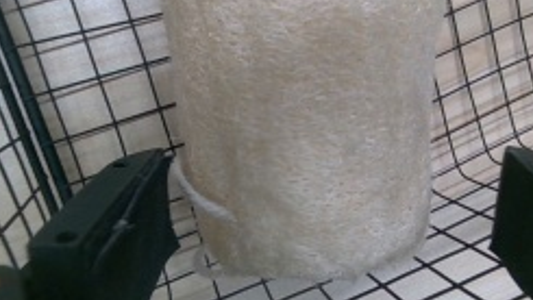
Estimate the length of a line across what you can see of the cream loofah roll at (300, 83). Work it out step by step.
Actual size ~ 5.1 cm
Edges: (175, 83), (431, 83)
Size in pixels = 431 - 175 = 256 px
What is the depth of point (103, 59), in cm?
13.3
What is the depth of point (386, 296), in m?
0.172
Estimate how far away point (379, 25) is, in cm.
8.5
